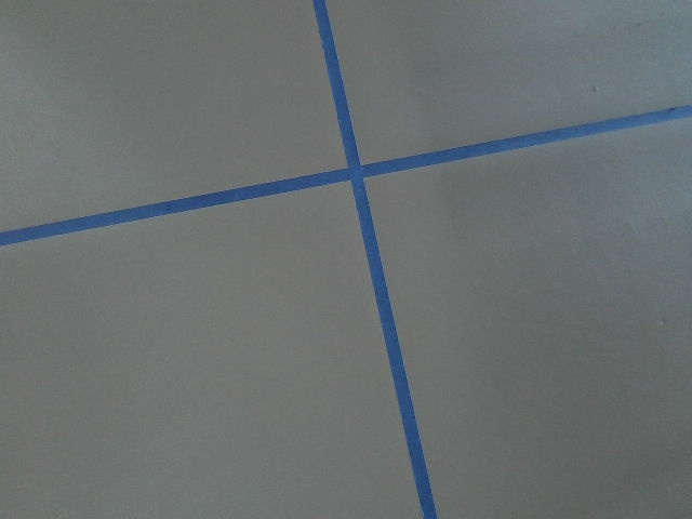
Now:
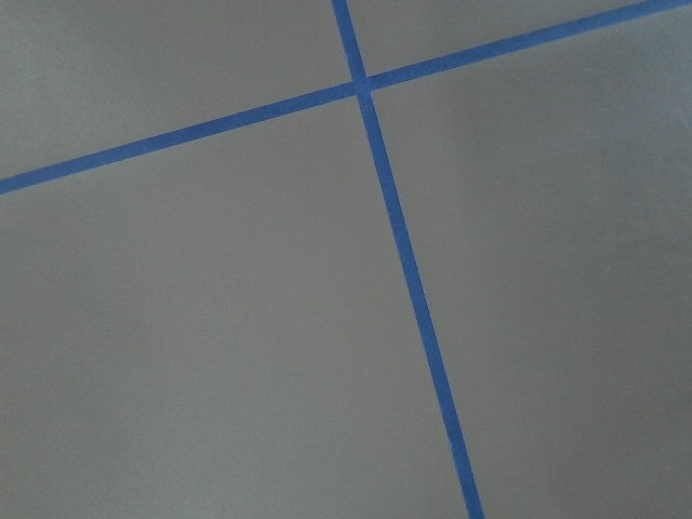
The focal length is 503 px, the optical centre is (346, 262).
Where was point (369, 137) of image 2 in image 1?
[360, 218]
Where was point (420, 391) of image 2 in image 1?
[395, 458]
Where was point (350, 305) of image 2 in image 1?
[334, 371]
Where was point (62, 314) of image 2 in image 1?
[50, 364]
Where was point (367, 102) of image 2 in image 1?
[359, 187]
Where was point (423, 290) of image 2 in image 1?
[402, 360]
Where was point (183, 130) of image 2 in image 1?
[189, 198]
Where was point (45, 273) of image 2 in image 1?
[39, 323]
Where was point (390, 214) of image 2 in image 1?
[375, 288]
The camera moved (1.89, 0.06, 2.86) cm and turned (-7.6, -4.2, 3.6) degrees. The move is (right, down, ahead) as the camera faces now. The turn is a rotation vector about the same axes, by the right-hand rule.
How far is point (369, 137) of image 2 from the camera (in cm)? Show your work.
In image 1: (360, 218)
Lens distortion: small
With the camera's turn undone = (360, 218) rotated by (7.6, 4.2, -3.6) degrees = (393, 147)
Shift in x = 393 − 369 = 24 px
Pixels from centre = 393 − 346 = 47 px
Depth = (focal length × move right − pixels from centre × move ahead) / shift = (503 × 1.89 − 47 × 2.86) / 24 = (950.67 − 134.42) / 24 = 816.25 / 24 = 34.0 cm
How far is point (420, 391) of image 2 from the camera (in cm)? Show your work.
In image 1: (395, 458)
Lens distortion: small
With the camera's turn undone = (395, 458) rotated by (7.6, 4.2, -3.6) degrees = (440, 382)
Shift in x = 440 − 420 = 20 px
Pixels from centre = 440 − 346 = 94 px
Depth = (focal length × move right − pixels from centre × move ahead) / shift = (503 × 1.89 − 94 × 2.86) / 20 = (950.67 − 268.84) / 20 = 681.83 / 20 = 34.1 cm
